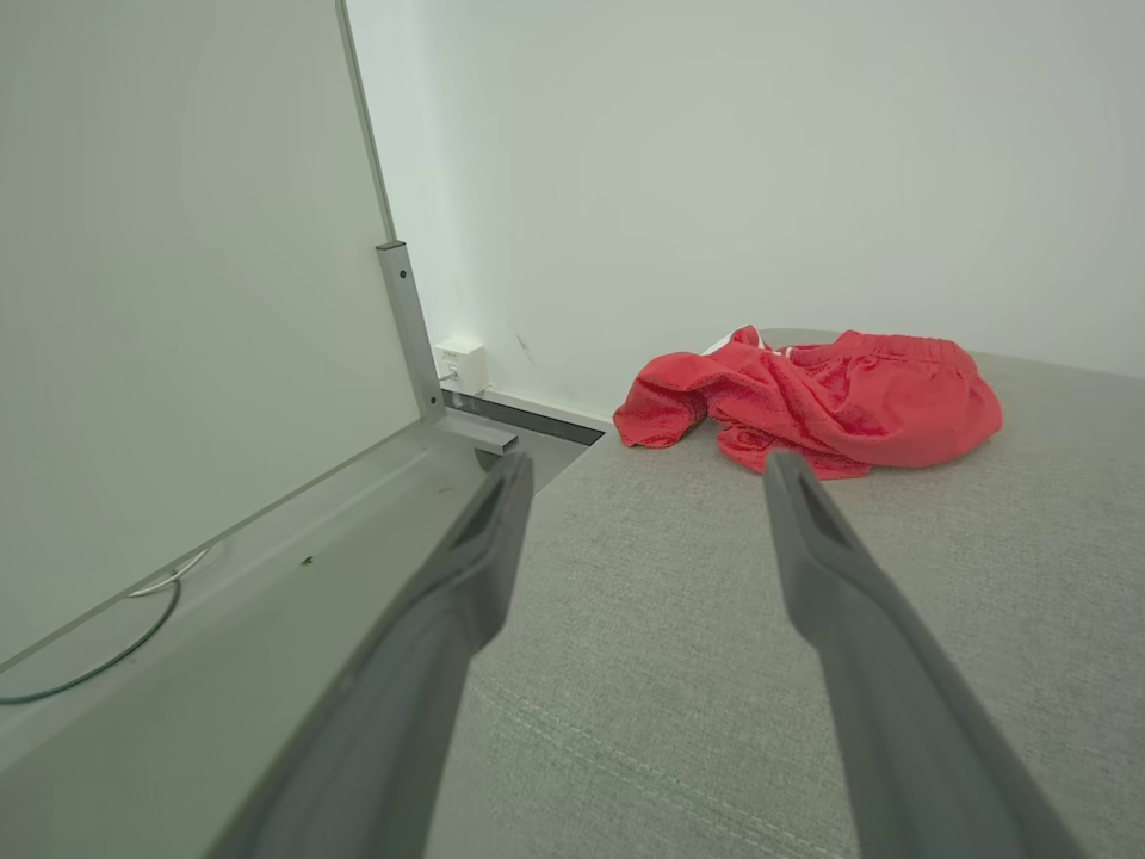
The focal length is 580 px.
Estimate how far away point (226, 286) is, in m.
0.703
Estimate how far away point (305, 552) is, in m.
0.878
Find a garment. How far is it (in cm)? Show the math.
Pixel: (865, 401)
Endpoints: (628, 394), (1000, 412)
Apparent size = sqrt((1000 - 628)^2 + (412 - 394)^2) = 372 px
True size: about 24.3 cm
Distance = focal length * true size / apparent size = 580 * 24.3 / 372 = 37.9 cm
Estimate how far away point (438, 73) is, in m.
0.877
